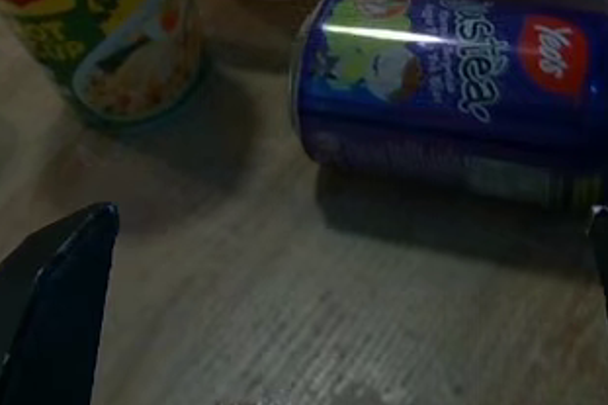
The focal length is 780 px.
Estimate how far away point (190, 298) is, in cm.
27.1
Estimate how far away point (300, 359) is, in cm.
24.8
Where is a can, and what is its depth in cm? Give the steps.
Location: (507, 100)
Endpoints: (455, 184), (487, 3)
Size in the image = √((487 − 455)² + (184 − 3)²) = 184 px
True size ≈ 6.1 cm
Depth = focal length × true size / size in the image = 780 × 6.1 / 184 = 25.9 cm
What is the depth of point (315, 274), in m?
0.267
